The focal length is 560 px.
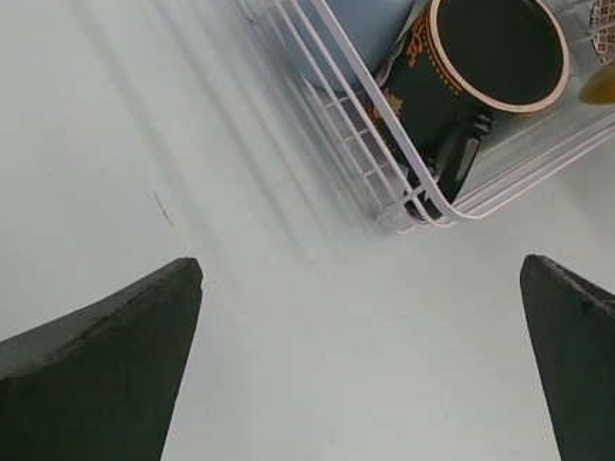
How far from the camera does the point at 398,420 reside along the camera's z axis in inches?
15.17

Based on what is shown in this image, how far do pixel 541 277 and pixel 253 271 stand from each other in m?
0.272

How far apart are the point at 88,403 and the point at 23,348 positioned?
1.4 cm

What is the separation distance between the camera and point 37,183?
1.178ft

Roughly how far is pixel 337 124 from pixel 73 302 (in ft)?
0.726

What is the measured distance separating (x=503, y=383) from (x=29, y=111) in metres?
0.383

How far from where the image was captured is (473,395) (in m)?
0.407

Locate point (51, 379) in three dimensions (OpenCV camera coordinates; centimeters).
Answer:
(-3.7, 2.2, 8.7)

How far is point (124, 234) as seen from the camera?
1.199ft

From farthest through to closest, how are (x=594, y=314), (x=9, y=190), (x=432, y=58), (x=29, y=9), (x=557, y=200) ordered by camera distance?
1. (x=557, y=200)
2. (x=29, y=9)
3. (x=9, y=190)
4. (x=432, y=58)
5. (x=594, y=314)

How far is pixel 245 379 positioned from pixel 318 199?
0.135 meters

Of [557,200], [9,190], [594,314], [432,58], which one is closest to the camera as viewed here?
[594,314]

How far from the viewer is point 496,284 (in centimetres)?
43.5

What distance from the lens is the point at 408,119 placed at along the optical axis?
0.364 meters

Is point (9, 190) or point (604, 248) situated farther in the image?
point (604, 248)

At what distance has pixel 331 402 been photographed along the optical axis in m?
0.376

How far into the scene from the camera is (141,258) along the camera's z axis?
36.5 centimetres

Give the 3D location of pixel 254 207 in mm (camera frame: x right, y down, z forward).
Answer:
(-36, -16, 394)

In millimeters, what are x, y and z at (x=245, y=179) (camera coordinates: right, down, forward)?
(-43, -36, 397)

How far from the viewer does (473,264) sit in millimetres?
433

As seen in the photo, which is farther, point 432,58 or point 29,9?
point 29,9

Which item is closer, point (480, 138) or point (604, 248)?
point (480, 138)

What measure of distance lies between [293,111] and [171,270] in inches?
11.79
